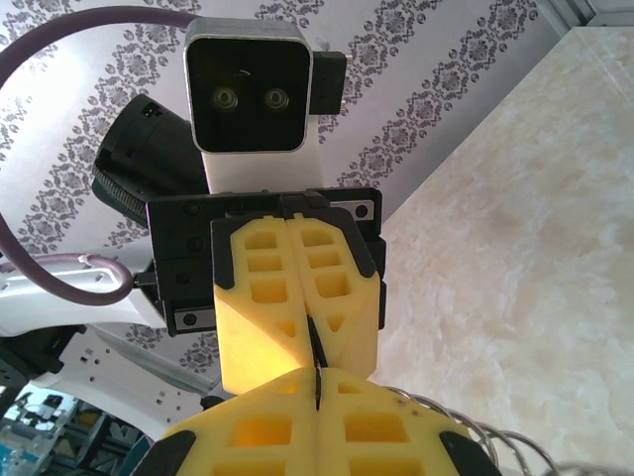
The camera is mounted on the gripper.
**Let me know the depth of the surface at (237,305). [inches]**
4.3 in or so.

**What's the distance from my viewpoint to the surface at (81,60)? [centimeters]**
Estimated at 58.8 cm.

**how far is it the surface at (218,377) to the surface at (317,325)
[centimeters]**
It comes to 90.8 cm.

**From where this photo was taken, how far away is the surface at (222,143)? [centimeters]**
Its depth is about 14.8 cm.

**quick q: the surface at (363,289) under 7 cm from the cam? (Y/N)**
N

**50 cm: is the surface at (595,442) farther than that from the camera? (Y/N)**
N

